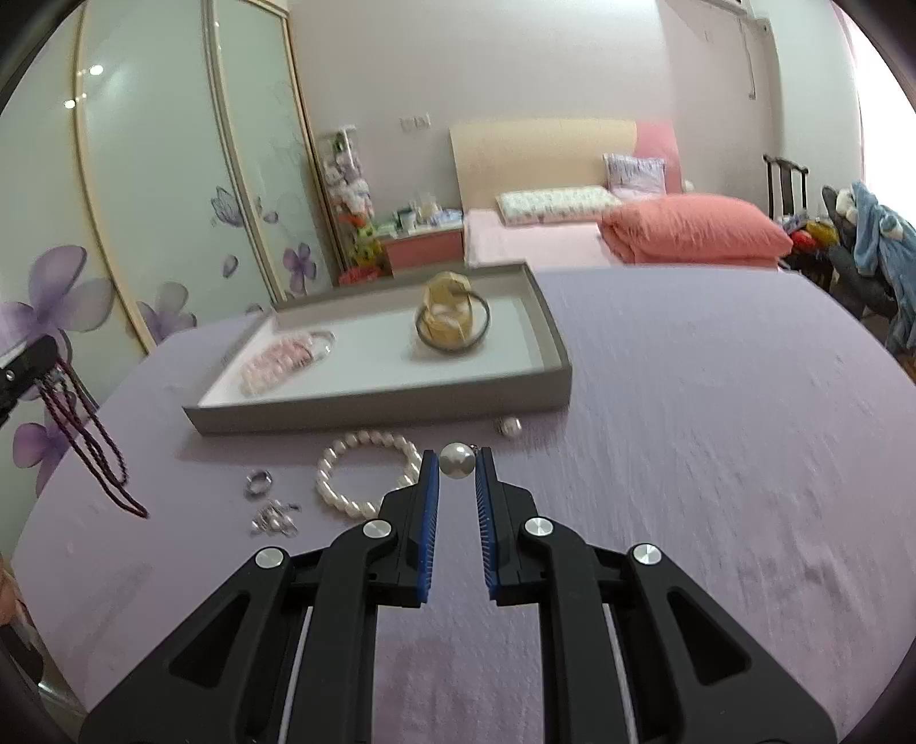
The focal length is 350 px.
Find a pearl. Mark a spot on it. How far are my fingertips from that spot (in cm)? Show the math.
Where the fingertips would meet: at (460, 468), depth ≈ 12.9 cm
Pearl: at (456, 458), depth ≈ 12.6 cm
Forward = object depth − fingertip depth = 12.6 − 12.9 = -0.3 cm
Right of the fingertips ≈ -0.2 cm
Down from the fingertips ≈ -0.5 cm
Straight-line distance = √(forward² + right² + down²) = √((-0.3)² + (-0.2)² + (-0.5)²) = 0.6 cm
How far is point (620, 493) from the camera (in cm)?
17.2
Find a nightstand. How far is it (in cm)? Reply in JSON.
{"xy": [427, 246], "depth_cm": 189.7}
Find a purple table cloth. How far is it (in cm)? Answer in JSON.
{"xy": [736, 427], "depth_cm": 18.4}
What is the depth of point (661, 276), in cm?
38.3
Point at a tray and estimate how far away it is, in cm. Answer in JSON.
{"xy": [379, 375], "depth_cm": 29.7}
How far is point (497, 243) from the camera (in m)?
1.50
